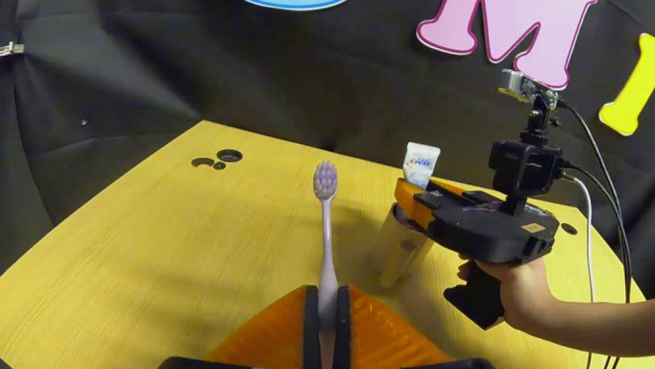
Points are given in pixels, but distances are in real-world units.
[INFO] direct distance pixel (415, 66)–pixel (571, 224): 608mm
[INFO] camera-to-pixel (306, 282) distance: 367mm
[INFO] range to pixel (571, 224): 606mm
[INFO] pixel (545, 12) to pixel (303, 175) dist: 608mm
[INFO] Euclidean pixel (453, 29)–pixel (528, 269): 466mm
